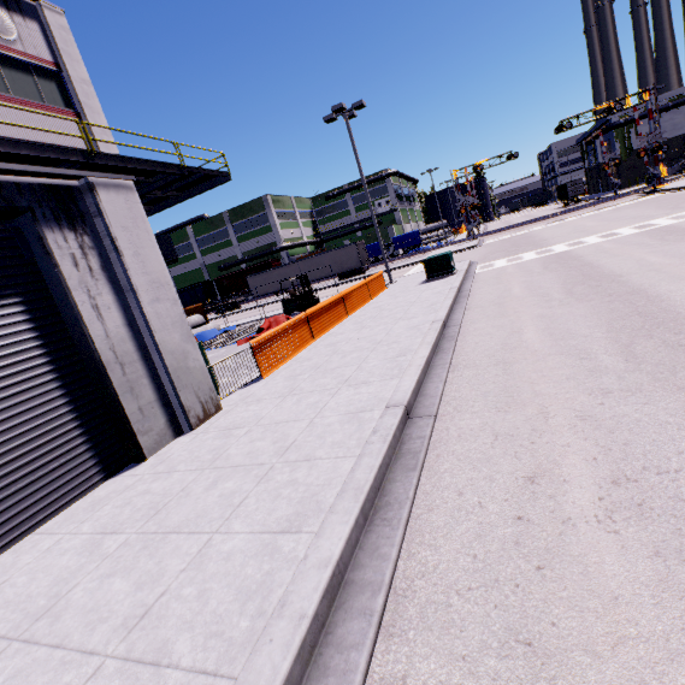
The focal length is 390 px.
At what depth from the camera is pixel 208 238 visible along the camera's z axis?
219 ft

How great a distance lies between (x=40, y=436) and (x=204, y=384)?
2.81 m

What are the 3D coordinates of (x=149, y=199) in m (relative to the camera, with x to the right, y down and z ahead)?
(-9.29, -6.95, 18.96)

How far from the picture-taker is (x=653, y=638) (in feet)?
7.25

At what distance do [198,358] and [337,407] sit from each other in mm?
3422

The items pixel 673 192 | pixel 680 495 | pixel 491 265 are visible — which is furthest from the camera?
pixel 673 192

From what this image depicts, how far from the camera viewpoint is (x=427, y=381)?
6.94 metres

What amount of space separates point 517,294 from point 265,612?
11150 mm

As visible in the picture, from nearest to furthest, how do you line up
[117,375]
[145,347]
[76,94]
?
[117,375] → [145,347] → [76,94]

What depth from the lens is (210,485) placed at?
207 inches

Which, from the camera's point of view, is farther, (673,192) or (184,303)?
(184,303)

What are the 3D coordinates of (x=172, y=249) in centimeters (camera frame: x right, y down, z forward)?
(-737, -406, 1708)

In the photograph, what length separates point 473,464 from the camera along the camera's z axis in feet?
14.2

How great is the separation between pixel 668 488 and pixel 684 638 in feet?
4.47

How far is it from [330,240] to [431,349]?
68050 millimetres

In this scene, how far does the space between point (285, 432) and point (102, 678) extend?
353 centimetres

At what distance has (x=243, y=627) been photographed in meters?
2.91

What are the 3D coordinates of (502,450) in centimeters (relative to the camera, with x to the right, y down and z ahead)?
(185, 125, 438)

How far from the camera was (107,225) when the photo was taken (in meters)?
6.88

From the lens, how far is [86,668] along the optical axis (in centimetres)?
303

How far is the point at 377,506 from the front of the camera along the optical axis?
405 centimetres

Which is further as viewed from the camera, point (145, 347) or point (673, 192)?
point (673, 192)

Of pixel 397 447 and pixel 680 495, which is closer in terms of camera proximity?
pixel 680 495
